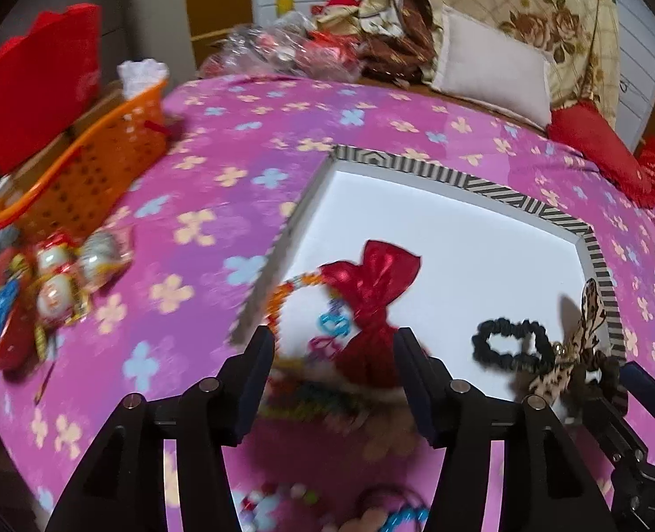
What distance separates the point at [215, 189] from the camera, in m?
0.29
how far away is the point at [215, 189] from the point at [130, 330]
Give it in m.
0.18
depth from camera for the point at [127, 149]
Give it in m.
0.28
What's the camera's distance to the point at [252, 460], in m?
0.14
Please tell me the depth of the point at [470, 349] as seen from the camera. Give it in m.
0.18
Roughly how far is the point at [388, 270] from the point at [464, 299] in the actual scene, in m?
0.08
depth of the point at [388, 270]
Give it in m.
0.19
